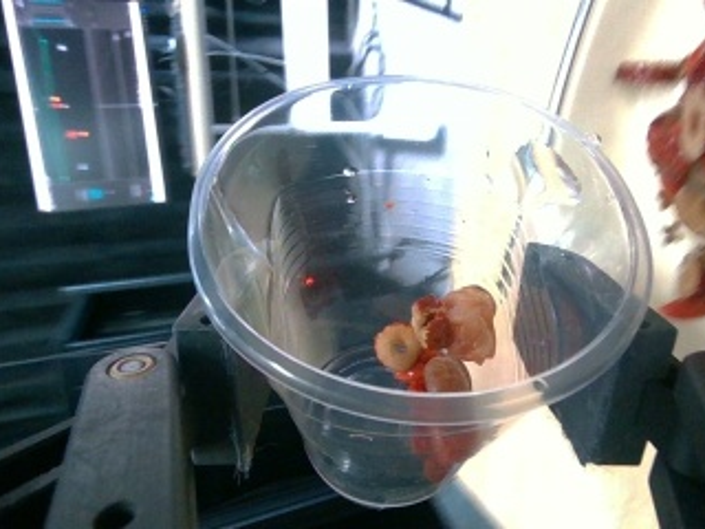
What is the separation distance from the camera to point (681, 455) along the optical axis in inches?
2.74

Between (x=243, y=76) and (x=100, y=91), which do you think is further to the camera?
(x=243, y=76)

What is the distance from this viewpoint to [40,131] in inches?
60.38

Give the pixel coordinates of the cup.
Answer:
(419, 287)

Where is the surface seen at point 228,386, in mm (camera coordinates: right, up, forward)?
(-20, -20, 77)

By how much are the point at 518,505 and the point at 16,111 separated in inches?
77.78

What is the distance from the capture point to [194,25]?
1282 mm

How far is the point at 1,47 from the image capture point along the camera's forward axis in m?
1.62

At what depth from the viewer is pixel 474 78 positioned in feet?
1.30

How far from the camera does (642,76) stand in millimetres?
142

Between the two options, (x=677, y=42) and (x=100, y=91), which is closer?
(x=677, y=42)

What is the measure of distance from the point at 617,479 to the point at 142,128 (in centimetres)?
167.5

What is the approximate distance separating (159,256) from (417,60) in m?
1.25

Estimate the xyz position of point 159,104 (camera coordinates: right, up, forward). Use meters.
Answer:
(-0.646, 0.536, 1.605)

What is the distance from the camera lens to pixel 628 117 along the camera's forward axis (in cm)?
15.2

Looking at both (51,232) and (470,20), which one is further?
(51,232)

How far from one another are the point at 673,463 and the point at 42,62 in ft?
6.16

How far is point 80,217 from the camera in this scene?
1819mm
